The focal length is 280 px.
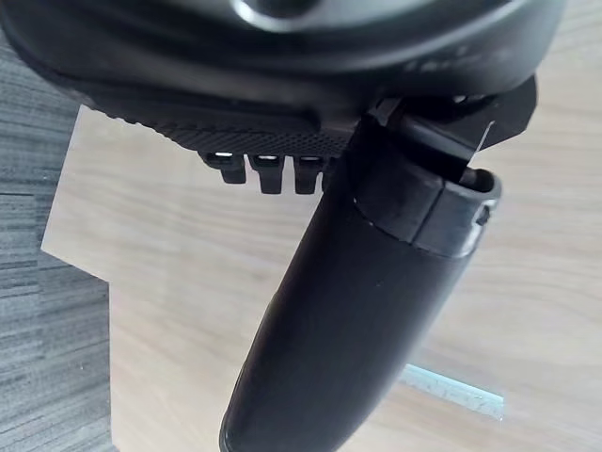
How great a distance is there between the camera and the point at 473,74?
0.046m

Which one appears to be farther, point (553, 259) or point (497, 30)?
point (553, 259)

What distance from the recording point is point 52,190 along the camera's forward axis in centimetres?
53.4

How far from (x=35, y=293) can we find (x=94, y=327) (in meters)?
0.137

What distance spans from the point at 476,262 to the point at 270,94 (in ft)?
0.729

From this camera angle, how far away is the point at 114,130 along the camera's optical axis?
16.09 inches

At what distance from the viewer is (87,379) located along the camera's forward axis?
625 mm

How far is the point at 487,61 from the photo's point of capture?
44 mm

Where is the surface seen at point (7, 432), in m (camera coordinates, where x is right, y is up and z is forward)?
(-0.587, -0.371, 0.518)

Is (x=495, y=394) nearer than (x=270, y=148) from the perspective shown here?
No

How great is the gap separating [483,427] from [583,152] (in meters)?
0.214

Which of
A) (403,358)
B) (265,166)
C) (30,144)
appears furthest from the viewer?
(30,144)

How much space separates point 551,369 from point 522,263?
0.247 ft

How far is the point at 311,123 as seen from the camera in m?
0.060

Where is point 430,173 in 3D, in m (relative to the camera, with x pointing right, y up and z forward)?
(0.021, 0.012, 0.049)

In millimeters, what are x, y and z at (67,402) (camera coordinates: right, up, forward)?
(-526, -348, 599)

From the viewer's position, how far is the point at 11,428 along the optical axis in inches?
20.55

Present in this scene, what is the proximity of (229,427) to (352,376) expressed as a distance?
1.61 inches

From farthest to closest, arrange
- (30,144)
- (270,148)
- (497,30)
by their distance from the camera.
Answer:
(30,144) → (270,148) → (497,30)

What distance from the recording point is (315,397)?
0.063 meters

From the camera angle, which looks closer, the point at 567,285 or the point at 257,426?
the point at 257,426

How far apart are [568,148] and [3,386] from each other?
88.6 centimetres

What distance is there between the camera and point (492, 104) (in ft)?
0.181
